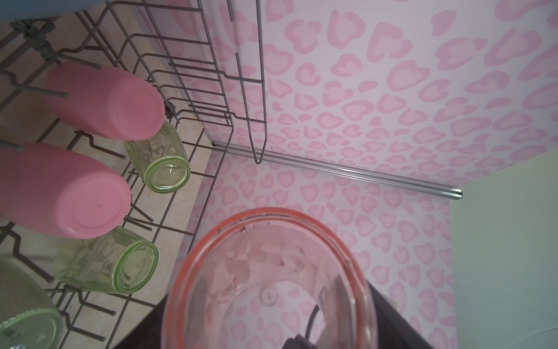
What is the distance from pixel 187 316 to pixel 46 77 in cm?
29.8

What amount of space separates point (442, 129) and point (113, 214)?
2.238 ft

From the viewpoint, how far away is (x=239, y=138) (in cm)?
73.9

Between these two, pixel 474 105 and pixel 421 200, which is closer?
pixel 474 105

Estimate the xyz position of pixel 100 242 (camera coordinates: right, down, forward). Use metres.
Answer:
(-0.219, 0.081, 0.249)

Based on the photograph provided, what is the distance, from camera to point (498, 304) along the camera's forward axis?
0.55 metres

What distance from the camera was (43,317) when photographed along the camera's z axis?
0.15m

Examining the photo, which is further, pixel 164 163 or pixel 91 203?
pixel 164 163

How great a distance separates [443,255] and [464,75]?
606 mm

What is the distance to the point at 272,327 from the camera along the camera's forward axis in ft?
2.08

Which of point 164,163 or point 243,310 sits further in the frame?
point 243,310

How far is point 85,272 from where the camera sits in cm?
23.5

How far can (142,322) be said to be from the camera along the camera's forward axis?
0.197ft

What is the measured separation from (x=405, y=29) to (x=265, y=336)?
808mm

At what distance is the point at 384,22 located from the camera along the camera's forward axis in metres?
0.31

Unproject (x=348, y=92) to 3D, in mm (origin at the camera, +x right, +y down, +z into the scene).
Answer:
(179, -177, 449)

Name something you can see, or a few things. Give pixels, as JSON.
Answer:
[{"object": "see-through salmon tumbler", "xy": [272, 287]}]

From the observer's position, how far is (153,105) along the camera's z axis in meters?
0.22
